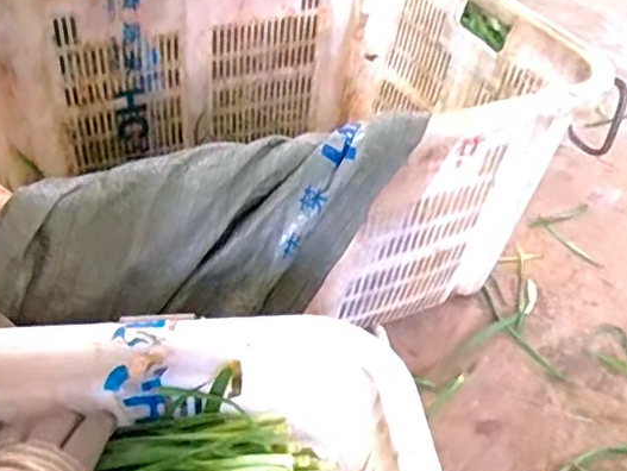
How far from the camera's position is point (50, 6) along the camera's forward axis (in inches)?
31.95

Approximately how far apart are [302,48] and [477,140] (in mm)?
413

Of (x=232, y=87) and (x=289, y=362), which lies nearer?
(x=289, y=362)

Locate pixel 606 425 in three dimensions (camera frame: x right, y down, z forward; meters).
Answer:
(0.349, 0.228, 0.833)

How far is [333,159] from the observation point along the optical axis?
1.925 feet

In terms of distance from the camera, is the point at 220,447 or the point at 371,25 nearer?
the point at 220,447

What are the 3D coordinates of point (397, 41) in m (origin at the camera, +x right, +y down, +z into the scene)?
(0.123, -0.287, 1.029)

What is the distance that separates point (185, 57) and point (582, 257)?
651 millimetres

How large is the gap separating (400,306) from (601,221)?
419mm

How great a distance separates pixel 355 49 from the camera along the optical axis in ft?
3.47

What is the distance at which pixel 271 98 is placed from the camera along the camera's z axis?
1.06 metres

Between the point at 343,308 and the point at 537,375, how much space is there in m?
0.28

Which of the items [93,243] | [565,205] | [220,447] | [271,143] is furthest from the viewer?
[565,205]

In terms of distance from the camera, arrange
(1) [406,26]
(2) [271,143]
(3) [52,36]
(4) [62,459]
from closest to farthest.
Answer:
(4) [62,459] → (2) [271,143] → (3) [52,36] → (1) [406,26]

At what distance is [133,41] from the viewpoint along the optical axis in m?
0.89

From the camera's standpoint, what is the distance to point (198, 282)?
0.57 metres

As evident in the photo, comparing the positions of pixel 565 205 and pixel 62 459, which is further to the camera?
pixel 565 205

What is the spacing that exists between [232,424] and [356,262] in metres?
0.31

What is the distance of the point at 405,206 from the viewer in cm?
71.3

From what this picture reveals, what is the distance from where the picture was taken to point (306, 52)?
103.0cm

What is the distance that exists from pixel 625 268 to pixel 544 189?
0.18m

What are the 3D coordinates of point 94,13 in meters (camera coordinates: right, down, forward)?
(-0.278, -0.282, 0.846)

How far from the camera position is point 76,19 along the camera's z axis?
83.8 cm
